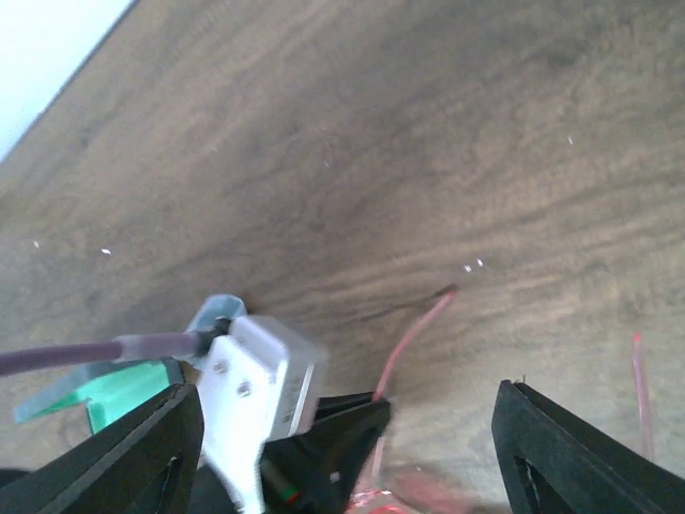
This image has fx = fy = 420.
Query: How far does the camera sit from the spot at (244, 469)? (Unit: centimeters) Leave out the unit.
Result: 16.8
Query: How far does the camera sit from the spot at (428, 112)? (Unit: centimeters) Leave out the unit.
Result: 26.9
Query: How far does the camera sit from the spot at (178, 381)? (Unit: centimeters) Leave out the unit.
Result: 39.1
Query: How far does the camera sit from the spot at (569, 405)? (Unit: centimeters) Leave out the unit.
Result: 22.2
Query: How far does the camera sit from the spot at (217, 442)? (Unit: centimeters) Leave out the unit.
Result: 17.4
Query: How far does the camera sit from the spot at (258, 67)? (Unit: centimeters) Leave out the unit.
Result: 35.2
